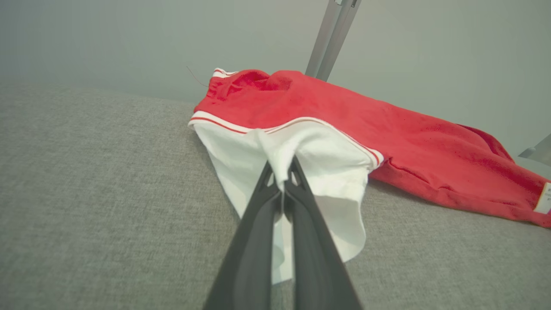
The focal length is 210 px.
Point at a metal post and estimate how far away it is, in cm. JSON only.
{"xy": [331, 36], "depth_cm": 46.2}
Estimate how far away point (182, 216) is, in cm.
12.4
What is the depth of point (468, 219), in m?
0.186
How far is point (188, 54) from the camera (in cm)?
45.0
